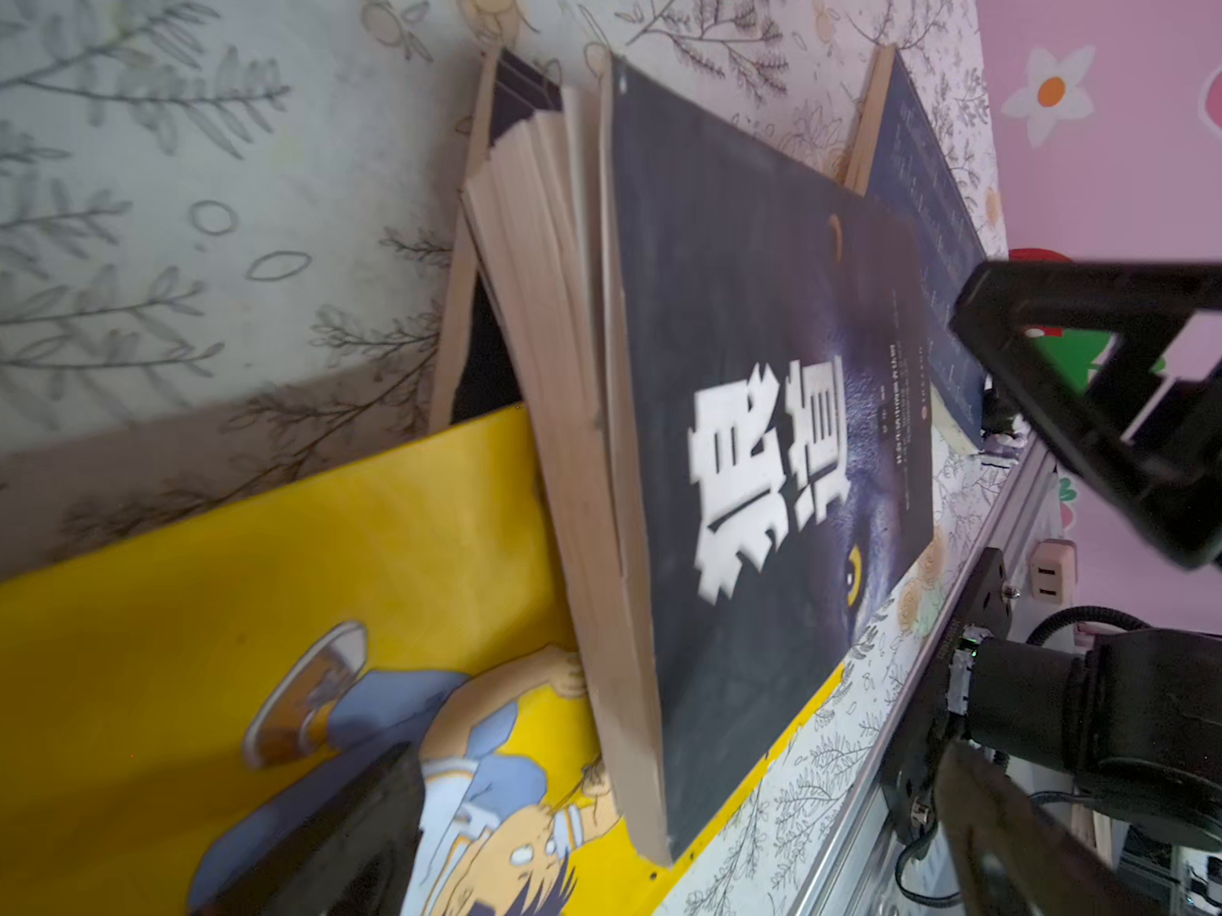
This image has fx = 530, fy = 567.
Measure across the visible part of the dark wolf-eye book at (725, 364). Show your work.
Physical size ≈ 15.3 cm
Edges: (656, 83), (808, 700)
Apparent size = √((808 − 656)² + (700 − 83)²) = 635 px
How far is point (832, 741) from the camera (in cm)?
24.6
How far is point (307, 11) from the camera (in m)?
0.107
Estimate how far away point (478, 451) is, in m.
0.102
